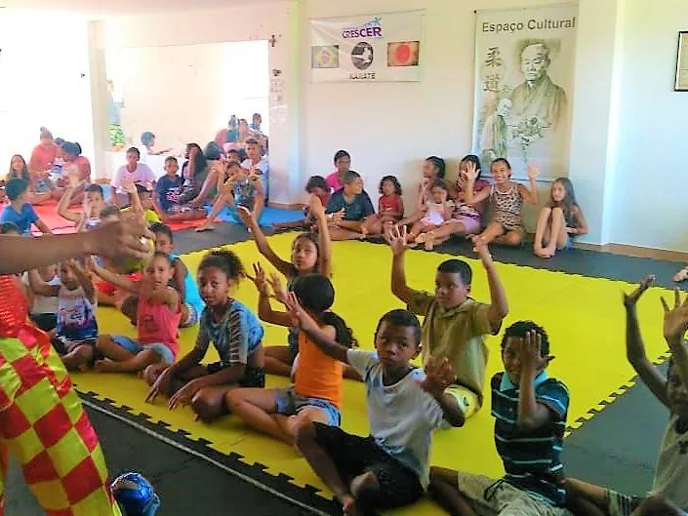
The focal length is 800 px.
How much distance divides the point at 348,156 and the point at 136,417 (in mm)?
6288

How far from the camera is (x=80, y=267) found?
4.76 metres

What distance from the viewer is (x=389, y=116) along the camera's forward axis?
32.4 feet

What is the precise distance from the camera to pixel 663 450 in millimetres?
2707

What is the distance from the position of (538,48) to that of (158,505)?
275 inches

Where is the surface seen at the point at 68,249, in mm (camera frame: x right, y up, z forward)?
(-676, 22, 1928)

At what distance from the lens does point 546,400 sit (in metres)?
2.81

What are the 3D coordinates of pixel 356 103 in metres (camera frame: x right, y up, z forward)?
(0.16, 1.97, 10.20)

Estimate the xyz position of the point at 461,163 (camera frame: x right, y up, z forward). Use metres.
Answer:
(1.31, 1.06, 9.00)

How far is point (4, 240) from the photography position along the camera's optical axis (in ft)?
6.23

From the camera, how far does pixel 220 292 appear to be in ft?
13.3

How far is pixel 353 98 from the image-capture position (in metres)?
10.2

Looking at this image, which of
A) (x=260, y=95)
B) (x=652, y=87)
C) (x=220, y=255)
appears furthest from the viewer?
(x=260, y=95)

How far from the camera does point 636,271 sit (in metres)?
7.35

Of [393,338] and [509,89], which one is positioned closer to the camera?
[393,338]

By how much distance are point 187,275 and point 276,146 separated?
565 cm

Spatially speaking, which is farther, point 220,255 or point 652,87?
point 652,87

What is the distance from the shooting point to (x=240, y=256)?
799 centimetres

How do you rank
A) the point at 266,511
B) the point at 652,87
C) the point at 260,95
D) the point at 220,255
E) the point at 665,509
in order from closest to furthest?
the point at 665,509
the point at 266,511
the point at 220,255
the point at 652,87
the point at 260,95

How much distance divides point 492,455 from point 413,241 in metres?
5.05

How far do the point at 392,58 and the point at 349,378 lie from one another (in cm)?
598

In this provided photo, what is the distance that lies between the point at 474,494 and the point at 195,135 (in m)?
11.1

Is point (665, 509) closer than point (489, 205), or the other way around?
point (665, 509)
